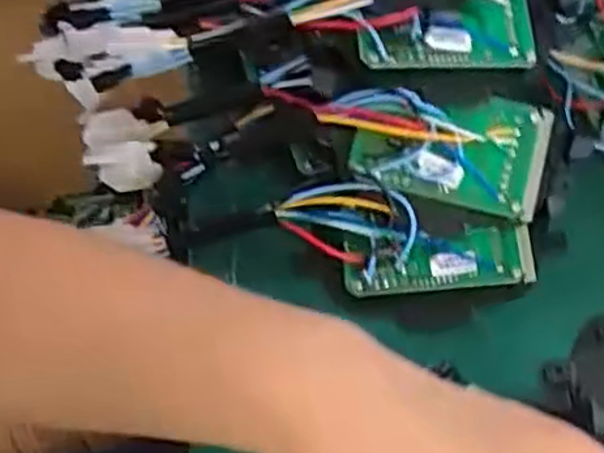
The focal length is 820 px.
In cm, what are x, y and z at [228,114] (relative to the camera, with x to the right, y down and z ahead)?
(-3.1, -5.0, 40.0)

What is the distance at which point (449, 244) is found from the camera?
1.146ft

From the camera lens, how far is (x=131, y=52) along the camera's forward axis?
39.8 cm

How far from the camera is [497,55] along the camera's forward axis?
355 mm

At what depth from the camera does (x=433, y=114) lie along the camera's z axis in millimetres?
346

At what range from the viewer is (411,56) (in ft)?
1.159

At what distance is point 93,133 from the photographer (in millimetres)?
413

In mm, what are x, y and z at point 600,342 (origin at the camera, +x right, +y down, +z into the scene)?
(127, 49, 327)

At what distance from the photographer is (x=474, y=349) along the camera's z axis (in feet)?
1.090

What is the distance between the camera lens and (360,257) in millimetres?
352

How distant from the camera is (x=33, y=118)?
106.8cm
